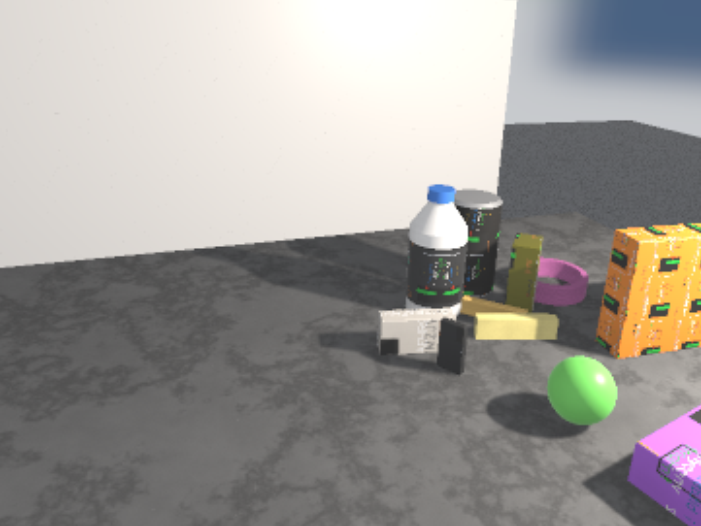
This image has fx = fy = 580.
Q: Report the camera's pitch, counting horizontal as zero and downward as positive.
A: Roughly 24 deg
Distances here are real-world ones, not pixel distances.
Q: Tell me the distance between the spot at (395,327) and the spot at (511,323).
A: Roughly 13.1 centimetres
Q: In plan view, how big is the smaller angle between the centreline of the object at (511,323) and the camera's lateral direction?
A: Roughly 1 deg
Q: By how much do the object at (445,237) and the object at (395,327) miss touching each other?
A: Roughly 4.3 centimetres
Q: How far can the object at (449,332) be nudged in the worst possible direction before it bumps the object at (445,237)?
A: Roughly 8.5 centimetres
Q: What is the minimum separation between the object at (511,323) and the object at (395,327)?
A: Roughly 3.0 centimetres
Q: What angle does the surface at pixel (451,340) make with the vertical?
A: Roughly 0 deg
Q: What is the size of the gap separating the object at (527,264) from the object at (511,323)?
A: Roughly 3.0 centimetres
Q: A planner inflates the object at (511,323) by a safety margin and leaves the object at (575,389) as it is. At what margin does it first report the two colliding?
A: Roughly 10.0 centimetres
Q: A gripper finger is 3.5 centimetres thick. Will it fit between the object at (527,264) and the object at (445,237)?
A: Yes
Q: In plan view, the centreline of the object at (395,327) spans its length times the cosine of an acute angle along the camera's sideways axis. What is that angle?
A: Roughly 5 deg
